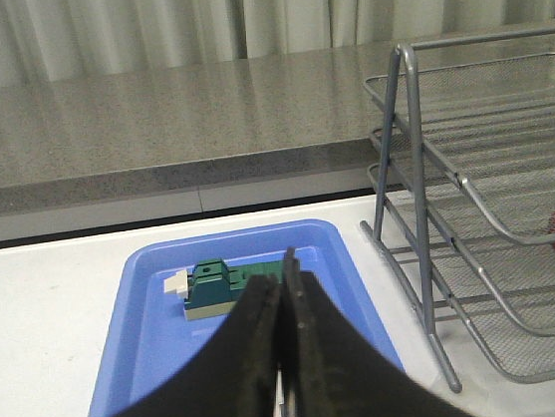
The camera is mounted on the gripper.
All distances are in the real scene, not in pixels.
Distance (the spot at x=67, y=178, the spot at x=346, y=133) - 16 in
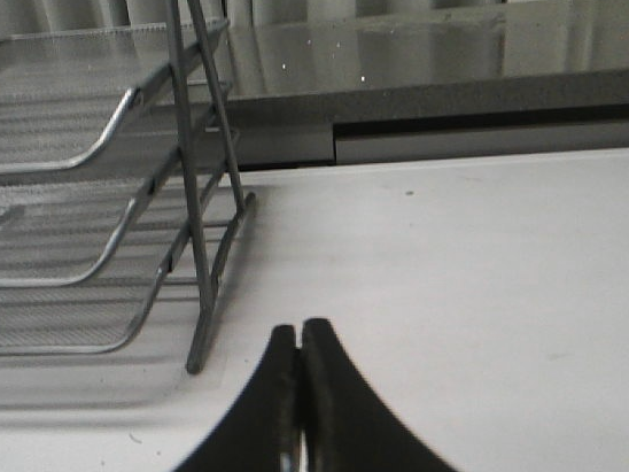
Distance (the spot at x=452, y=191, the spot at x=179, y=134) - 13 in
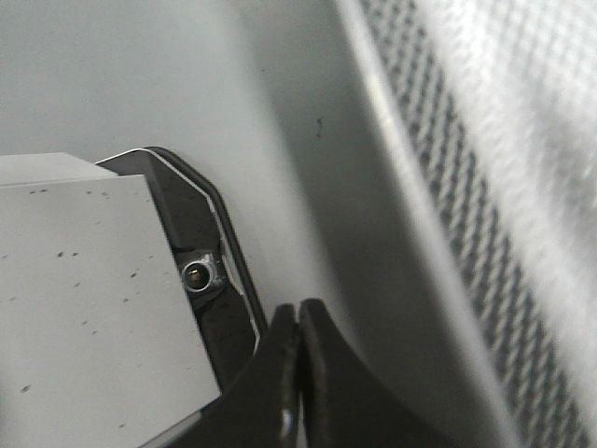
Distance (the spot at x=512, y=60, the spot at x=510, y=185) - 2 in
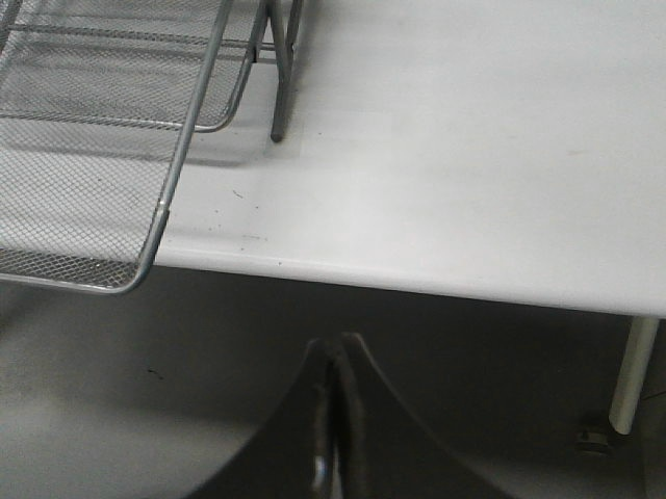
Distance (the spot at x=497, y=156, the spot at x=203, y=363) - 35 in
